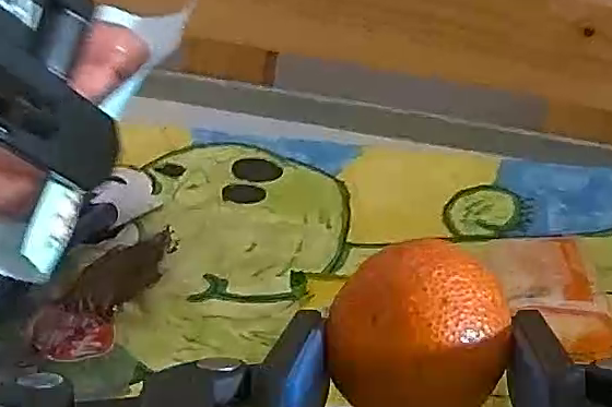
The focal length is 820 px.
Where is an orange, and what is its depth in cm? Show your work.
Location: (418, 335)
Edges: (347, 281), (490, 392)
Apparent size = √((490 − 347)² + (392 − 281)²) = 181 px
Actual size ≈ 3.0 cm
Depth = focal length × actual size / apparent size = 820 × 3.0 / 181 = 13.6 cm
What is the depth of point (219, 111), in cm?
40.5
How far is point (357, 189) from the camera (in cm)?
36.8
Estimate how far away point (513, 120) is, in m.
0.392
